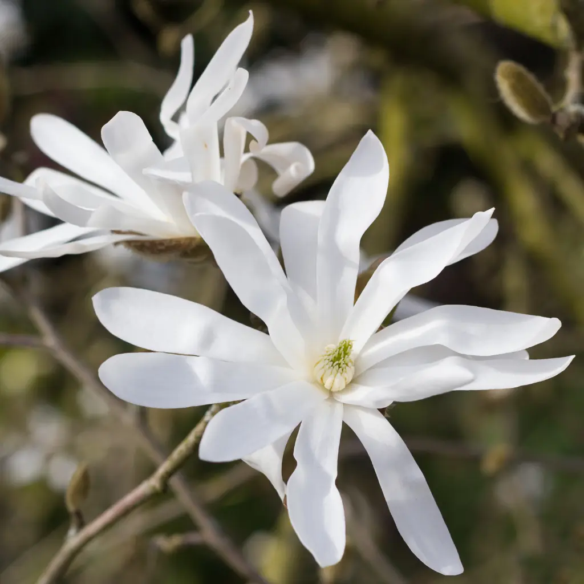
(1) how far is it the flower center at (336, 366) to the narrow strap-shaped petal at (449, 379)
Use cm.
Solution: 3.0 cm
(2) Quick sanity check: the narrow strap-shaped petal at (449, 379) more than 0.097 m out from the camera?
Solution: yes
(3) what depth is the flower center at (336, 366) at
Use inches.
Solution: 8.0 in
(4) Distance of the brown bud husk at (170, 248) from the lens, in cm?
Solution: 22.3 cm
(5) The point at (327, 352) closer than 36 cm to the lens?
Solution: yes
